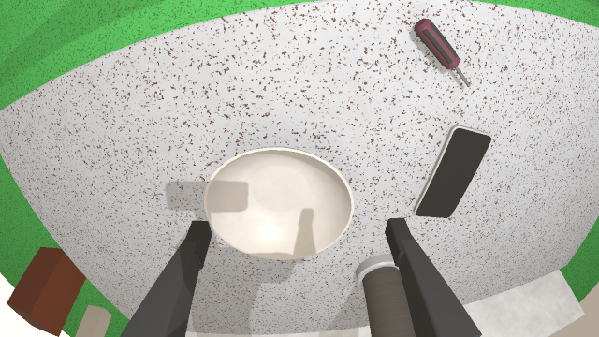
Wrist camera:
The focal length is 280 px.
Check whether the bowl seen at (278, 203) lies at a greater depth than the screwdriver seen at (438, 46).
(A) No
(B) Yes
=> B
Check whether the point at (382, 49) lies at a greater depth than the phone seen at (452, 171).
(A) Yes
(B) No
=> B
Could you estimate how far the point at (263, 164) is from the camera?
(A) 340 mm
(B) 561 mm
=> A
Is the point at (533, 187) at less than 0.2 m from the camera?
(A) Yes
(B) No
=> B
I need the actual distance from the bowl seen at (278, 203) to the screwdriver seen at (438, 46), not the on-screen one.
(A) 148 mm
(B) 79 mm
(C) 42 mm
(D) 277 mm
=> D
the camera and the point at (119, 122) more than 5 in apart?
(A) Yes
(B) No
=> A
